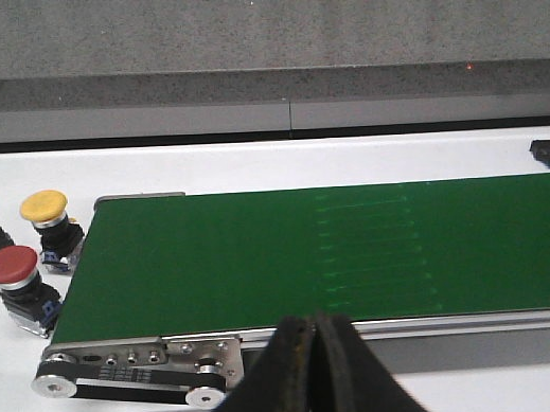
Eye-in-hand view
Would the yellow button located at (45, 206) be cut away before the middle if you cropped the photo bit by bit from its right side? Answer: no
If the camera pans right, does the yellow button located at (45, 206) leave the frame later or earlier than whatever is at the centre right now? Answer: earlier
